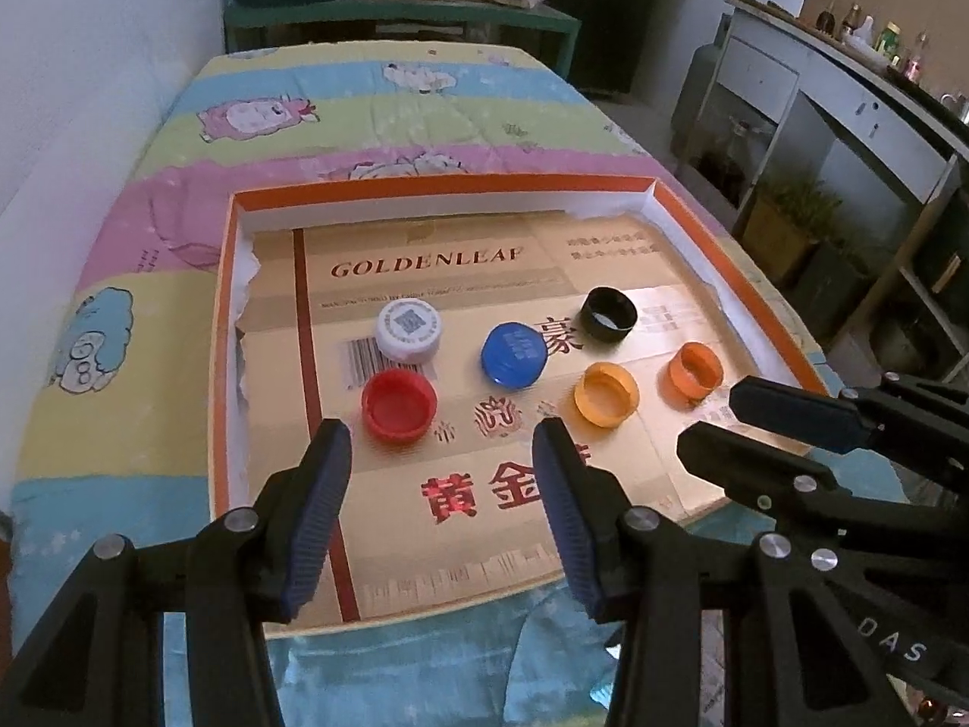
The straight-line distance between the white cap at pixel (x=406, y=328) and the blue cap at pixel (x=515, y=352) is 51 mm.
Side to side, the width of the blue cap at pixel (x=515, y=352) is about 29 mm.
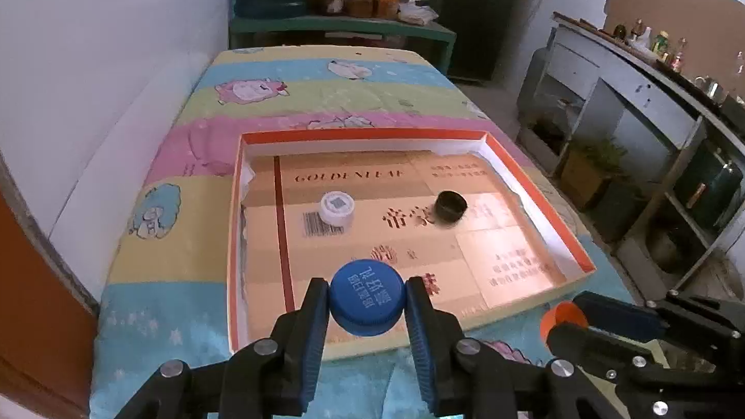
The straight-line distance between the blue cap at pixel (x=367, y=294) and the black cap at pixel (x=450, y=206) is 198 mm.
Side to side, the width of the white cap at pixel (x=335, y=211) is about 28 mm.
